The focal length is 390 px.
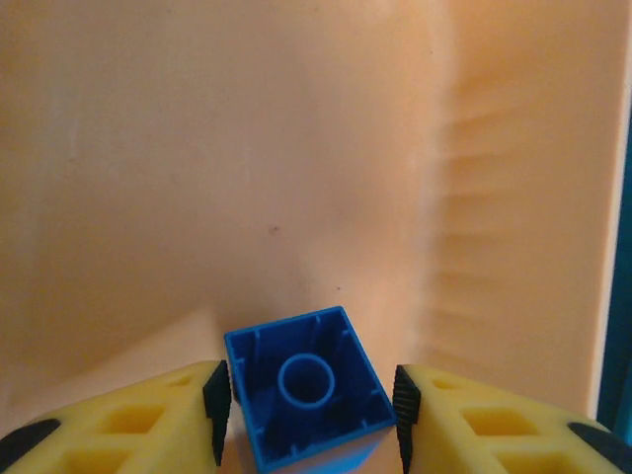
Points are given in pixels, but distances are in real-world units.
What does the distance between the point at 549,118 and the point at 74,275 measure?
15.4 centimetres

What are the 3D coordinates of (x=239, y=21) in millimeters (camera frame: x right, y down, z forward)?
(-21, -65, 115)

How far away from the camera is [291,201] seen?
0.13m

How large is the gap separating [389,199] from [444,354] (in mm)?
64

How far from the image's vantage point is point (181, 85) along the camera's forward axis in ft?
0.35

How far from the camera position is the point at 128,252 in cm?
10.3

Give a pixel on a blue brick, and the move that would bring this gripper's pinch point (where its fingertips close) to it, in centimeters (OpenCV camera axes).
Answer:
[296, 381], offset (-0.4, 0.2, 0.6)

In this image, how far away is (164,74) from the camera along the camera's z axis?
0.345 feet

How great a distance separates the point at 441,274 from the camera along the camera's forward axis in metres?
0.16

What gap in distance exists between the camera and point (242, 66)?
0.383 ft

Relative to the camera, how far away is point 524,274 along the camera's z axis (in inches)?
5.20

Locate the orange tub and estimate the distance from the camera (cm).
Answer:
[197,178], 11.2 cm

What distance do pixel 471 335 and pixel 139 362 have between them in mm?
114

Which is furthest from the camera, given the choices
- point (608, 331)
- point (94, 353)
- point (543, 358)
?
point (608, 331)

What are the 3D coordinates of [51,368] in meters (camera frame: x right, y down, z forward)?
(-0.063, 0.032, 0.094)

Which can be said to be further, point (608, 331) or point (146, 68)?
point (608, 331)

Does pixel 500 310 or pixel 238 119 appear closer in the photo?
pixel 238 119

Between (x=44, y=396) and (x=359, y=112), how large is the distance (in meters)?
0.13

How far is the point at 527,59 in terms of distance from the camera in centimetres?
13.9
